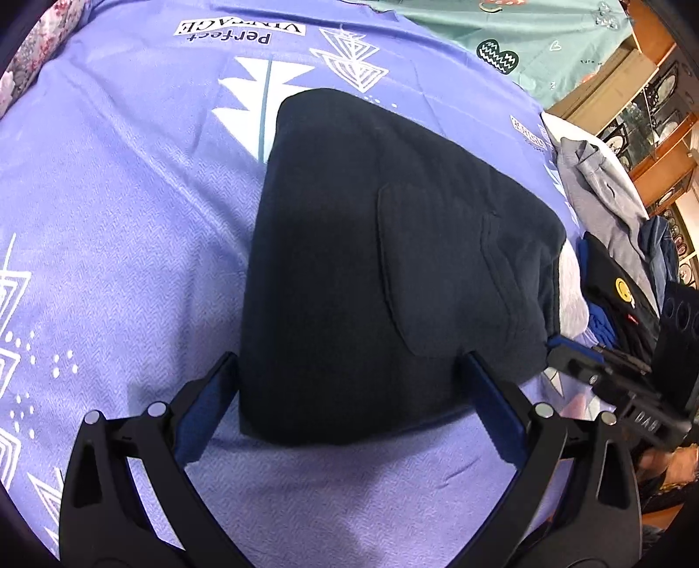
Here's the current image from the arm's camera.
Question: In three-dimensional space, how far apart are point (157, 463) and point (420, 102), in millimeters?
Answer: Around 384 mm

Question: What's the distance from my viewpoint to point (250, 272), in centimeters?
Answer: Around 9.8 cm

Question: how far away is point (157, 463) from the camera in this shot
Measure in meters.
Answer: Around 0.042 m

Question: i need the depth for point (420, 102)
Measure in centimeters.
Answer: Around 27.9 cm

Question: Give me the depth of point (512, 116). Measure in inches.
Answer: Around 16.8 in

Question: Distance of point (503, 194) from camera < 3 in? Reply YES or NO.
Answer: NO

